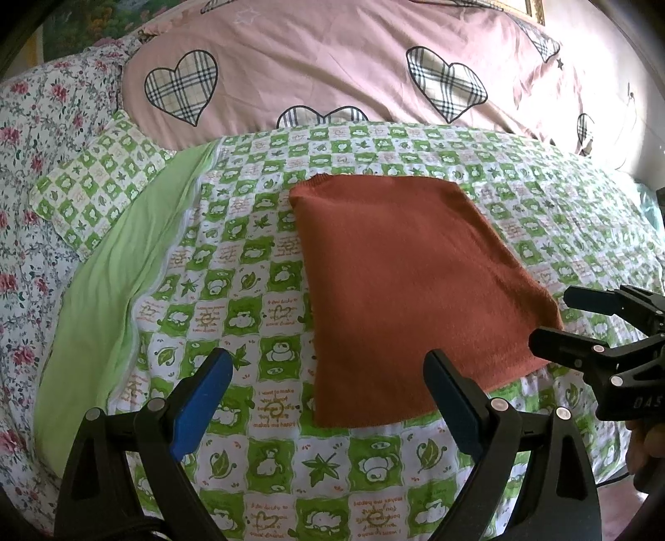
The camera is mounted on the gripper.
Input: is the spot at pixel (424, 401) nearer to camera compared to the spot at pixel (462, 277)
Answer yes or no.
Output: Yes
Input: Find which of the spot at pixel (546, 299) and the spot at pixel (287, 235) lies farther from the camera.
Output: The spot at pixel (287, 235)
Input: Is the spot at pixel (304, 393) farther from the camera than the spot at pixel (247, 122)? Answer yes or no.
Output: No
Input: Less than 9 cm from the camera: is that where the spot at pixel (257, 366) is? Answer yes or no.
Output: No
Input: How far is the spot at pixel (546, 299) away from the spot at pixel (287, 235)?
Output: Roughly 30.8 cm
